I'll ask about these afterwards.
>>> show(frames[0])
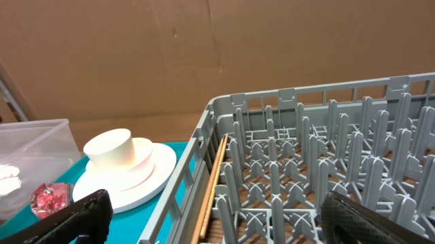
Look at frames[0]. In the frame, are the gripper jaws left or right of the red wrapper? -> Right.
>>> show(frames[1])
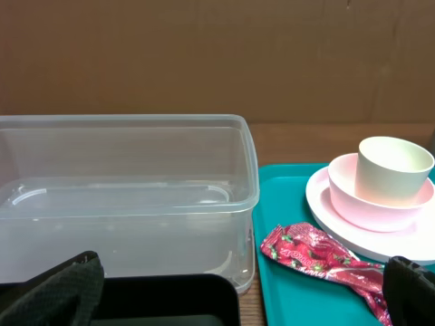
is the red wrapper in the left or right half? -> Right.
